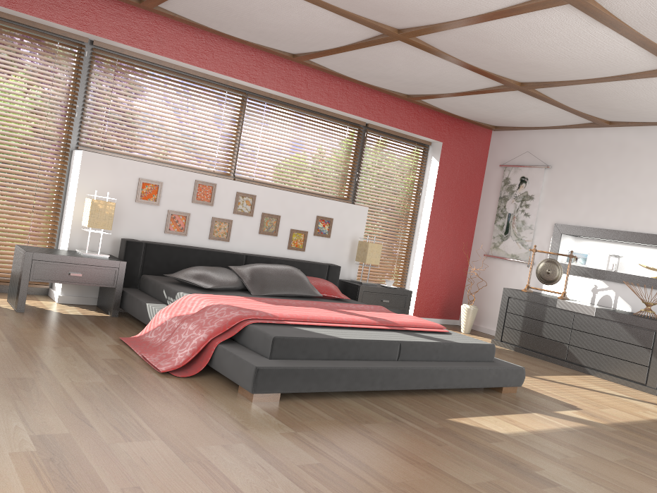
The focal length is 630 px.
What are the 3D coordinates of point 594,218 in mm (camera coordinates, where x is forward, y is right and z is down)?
(6425, 2734, -282)

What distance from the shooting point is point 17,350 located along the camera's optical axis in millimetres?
3365

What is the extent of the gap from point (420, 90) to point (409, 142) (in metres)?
1.22

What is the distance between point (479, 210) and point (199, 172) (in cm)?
362

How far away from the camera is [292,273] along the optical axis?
5.22m

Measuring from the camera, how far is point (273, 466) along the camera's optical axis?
7.78 feet

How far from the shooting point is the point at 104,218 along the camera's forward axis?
4692 millimetres

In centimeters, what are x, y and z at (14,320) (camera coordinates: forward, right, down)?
(403, -203, 48)

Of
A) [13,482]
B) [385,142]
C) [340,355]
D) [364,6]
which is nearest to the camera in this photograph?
[13,482]

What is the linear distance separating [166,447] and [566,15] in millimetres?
3173

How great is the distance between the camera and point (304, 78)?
6.01 meters

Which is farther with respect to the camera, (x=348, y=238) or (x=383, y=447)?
(x=348, y=238)

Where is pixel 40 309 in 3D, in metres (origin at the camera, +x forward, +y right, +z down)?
(4.52, -2.08, 0.45)

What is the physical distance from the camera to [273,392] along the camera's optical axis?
318 centimetres

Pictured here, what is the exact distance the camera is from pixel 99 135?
5.15 m

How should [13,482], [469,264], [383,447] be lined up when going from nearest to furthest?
1. [13,482]
2. [383,447]
3. [469,264]

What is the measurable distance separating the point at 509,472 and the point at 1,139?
4295mm

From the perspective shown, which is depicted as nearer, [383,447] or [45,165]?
[383,447]

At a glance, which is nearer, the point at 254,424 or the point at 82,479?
the point at 82,479

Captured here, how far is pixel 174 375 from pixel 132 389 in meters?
0.38

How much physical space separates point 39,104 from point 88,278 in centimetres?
147

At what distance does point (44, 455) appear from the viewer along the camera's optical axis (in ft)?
7.00

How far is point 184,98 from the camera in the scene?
220 inches
